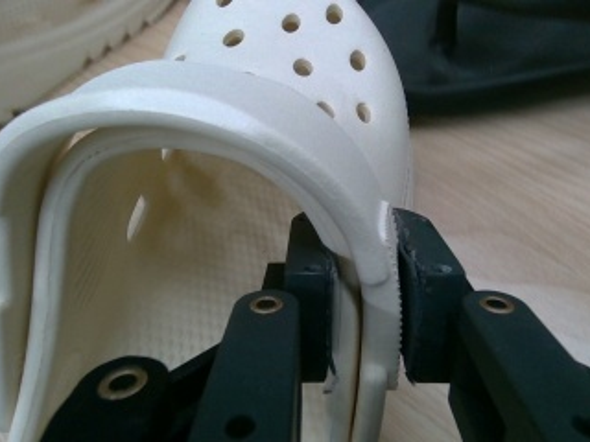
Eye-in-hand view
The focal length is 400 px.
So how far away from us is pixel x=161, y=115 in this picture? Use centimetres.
I'd say 7.1 cm.
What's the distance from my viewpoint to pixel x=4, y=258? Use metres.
It's about 0.088 m away.
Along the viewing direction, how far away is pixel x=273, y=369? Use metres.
About 0.057 m from the camera.
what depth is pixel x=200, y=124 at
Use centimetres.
It's about 7.0 cm away.
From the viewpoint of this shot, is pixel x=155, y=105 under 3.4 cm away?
no
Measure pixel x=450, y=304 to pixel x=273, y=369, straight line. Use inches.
Somewhere around 1.4 in.
